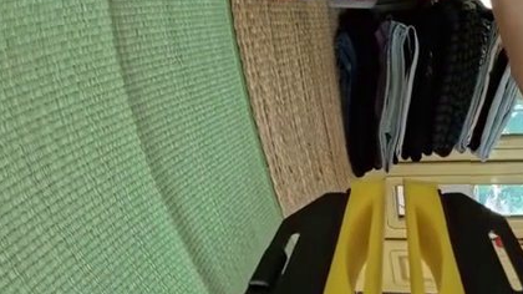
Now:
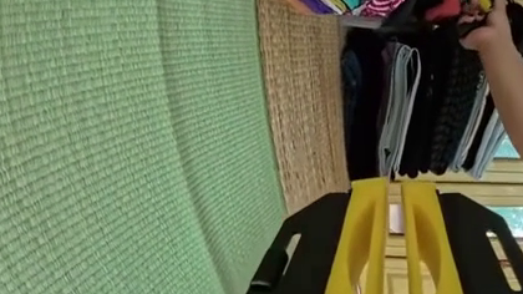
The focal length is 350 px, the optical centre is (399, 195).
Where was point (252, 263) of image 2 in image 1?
[244, 266]
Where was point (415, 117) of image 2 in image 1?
[415, 98]
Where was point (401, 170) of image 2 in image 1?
[403, 153]
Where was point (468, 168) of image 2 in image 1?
[475, 148]
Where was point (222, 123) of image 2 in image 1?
[198, 127]
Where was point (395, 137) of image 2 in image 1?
[395, 120]
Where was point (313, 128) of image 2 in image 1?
[305, 118]
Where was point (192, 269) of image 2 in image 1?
[176, 282]
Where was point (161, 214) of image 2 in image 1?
[136, 231]
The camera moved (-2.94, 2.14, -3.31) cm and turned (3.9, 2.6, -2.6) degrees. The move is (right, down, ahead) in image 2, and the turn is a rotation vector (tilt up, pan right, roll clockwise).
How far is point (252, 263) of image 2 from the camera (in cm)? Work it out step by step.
Match in image 1: (244, 266)
Lens distortion: too large to triangulate
Depth by eye ≈ 45.5 cm
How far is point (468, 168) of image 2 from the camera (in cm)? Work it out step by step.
Match in image 1: (475, 148)
Lens distortion: small
Without the rotation = (475, 148) rotated by (-3.9, -2.6, 2.6) degrees = (460, 175)
Shift in x = 460 - 468 = -8 px, too small to triangulate
Depth by eye ≈ 98.1 cm
